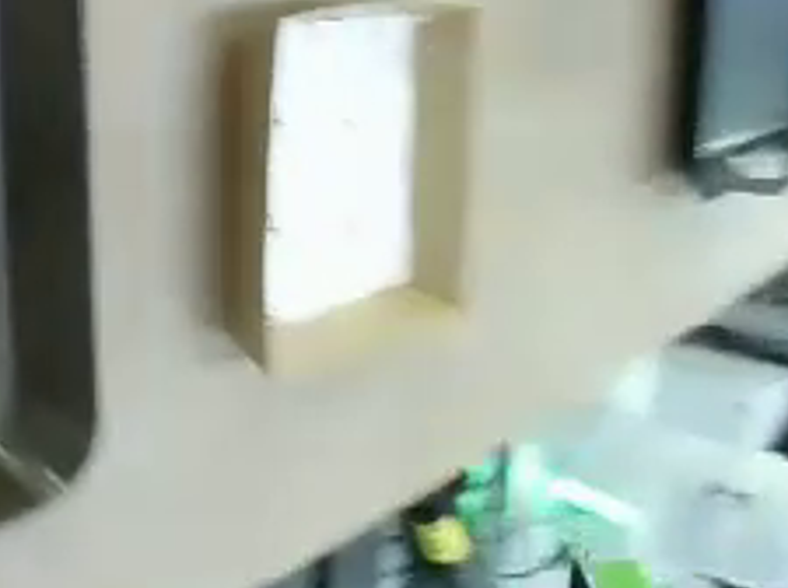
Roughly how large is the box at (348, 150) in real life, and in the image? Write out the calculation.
Actual span ≈ 15.5 cm
Endpoints: (348, 1), (348, 362)
Span in pixels = 362 - 1 = 361 px
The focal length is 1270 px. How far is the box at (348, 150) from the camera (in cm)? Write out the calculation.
Distance = focal length * actual span / span in pixels = 1270 * 15.5 / 361 = 54.5 cm
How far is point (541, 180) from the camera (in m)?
0.672
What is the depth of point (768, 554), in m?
0.950
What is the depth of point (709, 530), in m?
0.981
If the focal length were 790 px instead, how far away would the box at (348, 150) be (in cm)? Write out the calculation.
Distance = focal length * actual span / span in pixels = 790 * 15.5 / 361 = 33.9 cm
